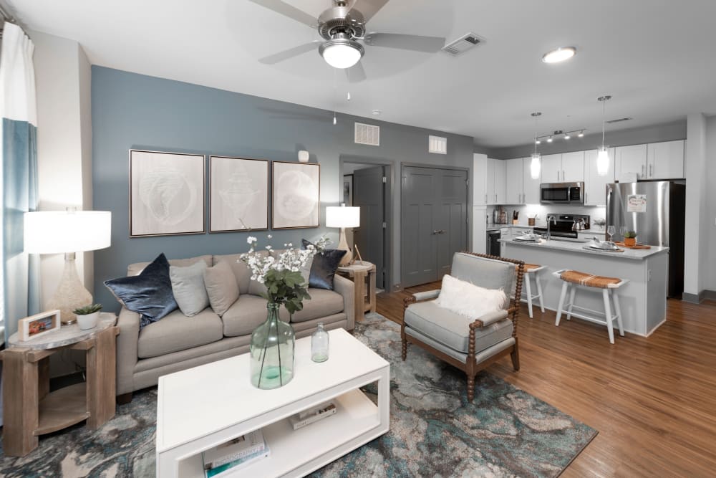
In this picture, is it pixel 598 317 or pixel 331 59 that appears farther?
pixel 598 317

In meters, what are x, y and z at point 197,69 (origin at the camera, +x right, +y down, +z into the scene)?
(-1.48, -1.56, 2.98)

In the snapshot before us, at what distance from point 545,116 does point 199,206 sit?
464 centimetres

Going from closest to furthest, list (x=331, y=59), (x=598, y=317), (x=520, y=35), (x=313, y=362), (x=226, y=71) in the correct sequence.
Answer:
(x=331, y=59) < (x=313, y=362) < (x=520, y=35) < (x=226, y=71) < (x=598, y=317)

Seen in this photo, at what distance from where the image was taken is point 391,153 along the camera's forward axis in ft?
16.1

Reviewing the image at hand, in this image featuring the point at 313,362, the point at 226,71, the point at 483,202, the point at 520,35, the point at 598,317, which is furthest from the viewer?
the point at 483,202

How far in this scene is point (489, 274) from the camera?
272cm

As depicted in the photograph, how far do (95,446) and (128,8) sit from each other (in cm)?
268

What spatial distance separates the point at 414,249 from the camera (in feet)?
17.4

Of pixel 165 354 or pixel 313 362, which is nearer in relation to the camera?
pixel 313 362

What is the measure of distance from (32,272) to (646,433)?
13.6ft

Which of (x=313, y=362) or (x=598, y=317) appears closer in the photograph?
(x=313, y=362)

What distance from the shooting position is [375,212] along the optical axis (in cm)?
524

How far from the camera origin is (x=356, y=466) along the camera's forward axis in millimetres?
1732

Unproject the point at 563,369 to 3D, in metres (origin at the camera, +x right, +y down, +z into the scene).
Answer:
(1.74, 1.11, 2.73)

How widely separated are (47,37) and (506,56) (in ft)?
11.6

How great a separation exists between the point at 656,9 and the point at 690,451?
105 inches

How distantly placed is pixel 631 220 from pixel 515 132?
2.20 m

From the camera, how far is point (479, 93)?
3580 mm

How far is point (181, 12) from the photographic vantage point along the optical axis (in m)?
2.08

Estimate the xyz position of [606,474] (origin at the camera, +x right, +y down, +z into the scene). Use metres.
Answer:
(1.29, 1.23, 1.68)

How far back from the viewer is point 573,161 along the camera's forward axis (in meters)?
5.88

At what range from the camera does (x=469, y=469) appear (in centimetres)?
172
